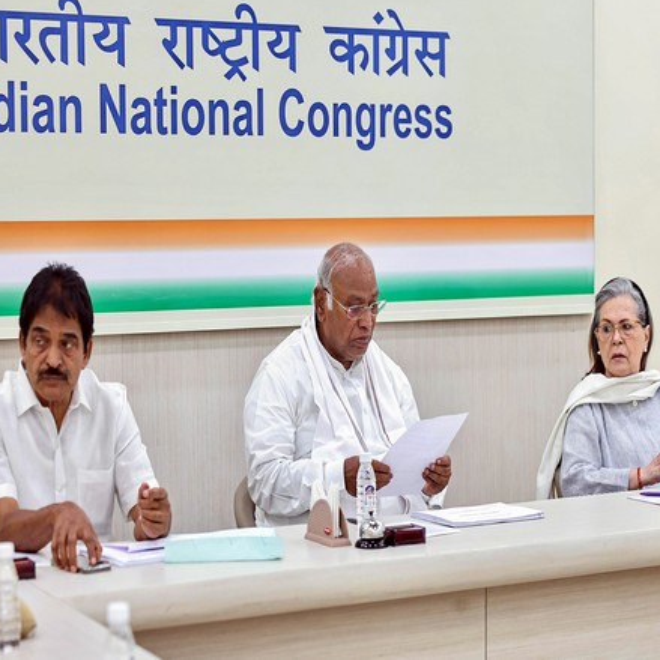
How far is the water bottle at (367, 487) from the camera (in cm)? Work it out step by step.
Opposite edges: (363, 452), (363, 527)
Real size ~ 19.0 cm
Apparent size = 527 - 452 = 75 px
Focal length ~ 1350 px
Depth = focal length * real size / apparent size = 1350 * 19.0 / 75 = 342.0 cm
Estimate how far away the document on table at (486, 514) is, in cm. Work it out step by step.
Opposite edges: (420, 521), (536, 508)
Real size ~ 32.8 cm
Apparent size = sqrt((536 - 420)**2 + (521 - 508)**2) = 117 px
Depth = focal length * real size / apparent size = 1350 * 32.8 / 117 = 378.5 cm
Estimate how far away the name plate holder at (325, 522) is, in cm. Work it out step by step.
Opposite edges: (325, 500), (325, 546)
Real size ~ 11.7 cm
Apparent size = 546 - 500 = 46 px
Depth = focal length * real size / apparent size = 1350 * 11.7 / 46 = 343.4 cm
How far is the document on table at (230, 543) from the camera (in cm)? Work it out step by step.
Opposite edges: (163, 548), (281, 543)
Real size ~ 28.4 cm
Apparent size = sqrt((281 - 163)**2 + (548 - 543)**2) = 118 px
Depth = focal length * real size / apparent size = 1350 * 28.4 / 118 = 324.9 cm
